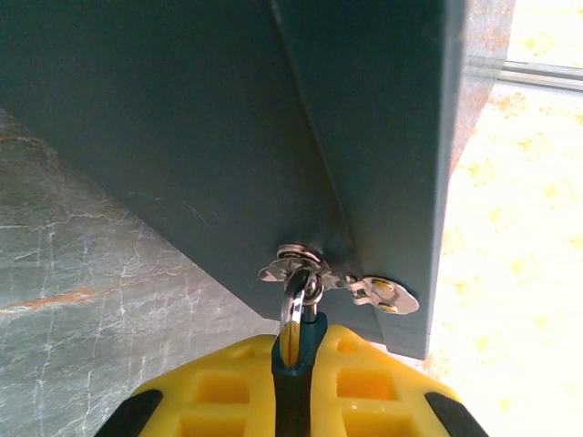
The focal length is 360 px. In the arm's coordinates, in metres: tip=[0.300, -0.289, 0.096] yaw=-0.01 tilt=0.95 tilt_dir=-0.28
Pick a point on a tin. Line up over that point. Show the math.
Tin: pixel (181, 127)
Where the gripper would land: (112, 232)
Offset right in the image ≈ -0.005 m, ignoring height (the point only appears right of the landing spot because of the viewpoint)
Offset up in the image ≈ 0.059 m
Image right, in the arm's axes = (cos(yaw), sin(yaw)) = (cos(-0.01), sin(-0.01)) = (1.000, -0.010)
Image up, in the arm's axes = (-sin(yaw), cos(yaw)) = (0.010, 1.000)
Move = offset right × image right + offset up × image up = -0.005 × (1.000, -0.010) + 0.059 × (0.010, 1.000) = (-0.004, 0.059) m
Target = tip + move = (0.300, -0.289) + (-0.004, 0.059) = (0.296, -0.230) m
Distance to move = √((-0.004)² + 0.059²) = 0.059 m
Lined up to begin with (within 0.02 m)? 0.059 ≥ 0.02, so no
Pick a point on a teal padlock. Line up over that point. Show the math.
Teal padlock: pixel (300, 332)
Where the gripper would land: (112, 232)
Offset right in the image ≈ 0.000 m
Offset up in the image ≈ 0.012 m, ignoring height (the point only appears below the landing spot because of the viewpoint)
Image right, in the arm's axes = (cos(yaw), sin(yaw)) = (cos(-0.01), sin(-0.01)) = (1.000, -0.010)
Image up, in the arm's axes = (-sin(yaw), cos(yaw)) = (0.010, 1.000)
Move = offset right × image right + offset up × image up = 0.000 × (1.000, -0.010) + 0.012 × (0.010, 1.000) = (0.000, 0.012) m
Target = tip + move = (0.300, -0.289) + (0.000, 0.012) = (0.300, -0.277) m
Distance to move = √(0.000² + 0.012²) = 0.012 m
Lined up to begin with (within 0.02 m)? 0.012 < 0.02, so yes
